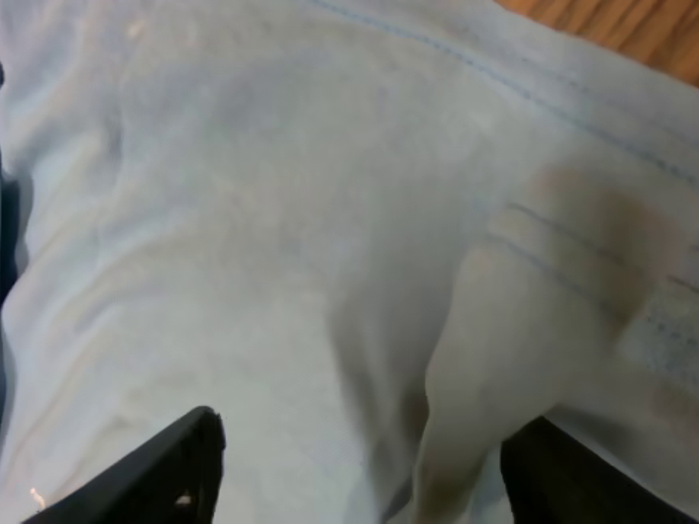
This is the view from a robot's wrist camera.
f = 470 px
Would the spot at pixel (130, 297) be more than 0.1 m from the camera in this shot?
Yes.

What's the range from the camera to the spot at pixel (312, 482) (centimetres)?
14.5 cm.

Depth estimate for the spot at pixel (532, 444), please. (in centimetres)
8.1 cm.

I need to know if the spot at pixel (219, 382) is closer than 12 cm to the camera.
No.

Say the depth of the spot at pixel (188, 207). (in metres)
0.151 m.

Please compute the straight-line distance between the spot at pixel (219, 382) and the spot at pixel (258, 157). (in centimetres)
7.5 cm.

